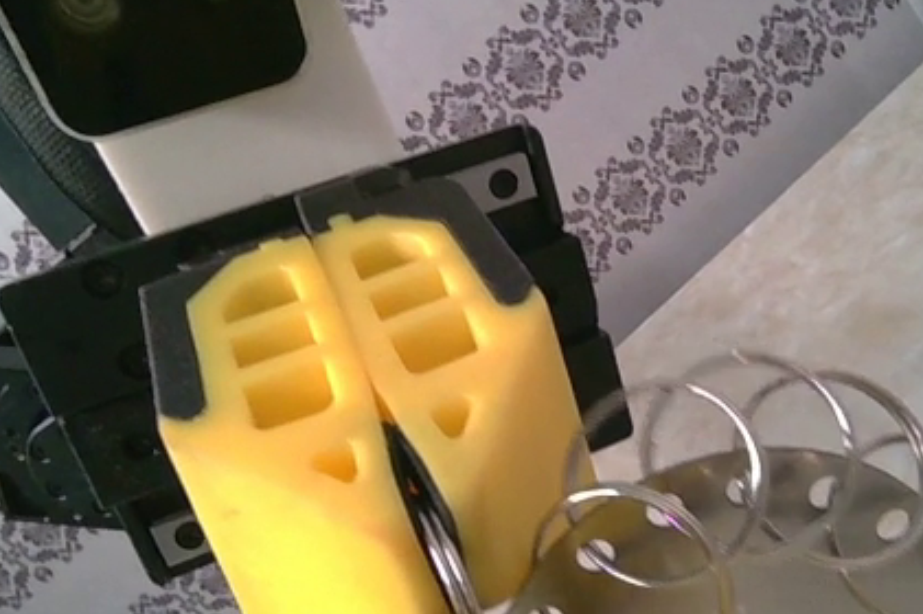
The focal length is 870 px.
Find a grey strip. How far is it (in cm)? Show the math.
Position in the image: (693, 139)
Edge pixels: (703, 77), (757, 135)
Span in pixels = √((757 − 703)² + (135 − 77)²) = 79 px
Actual span ≈ 6.6 cm
Distance from the camera = focal length × actual span / span in pixels = 870 × 6.6 / 79 = 72.7 cm
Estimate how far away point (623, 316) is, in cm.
73.9
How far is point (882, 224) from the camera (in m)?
0.540
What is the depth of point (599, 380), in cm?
17.8
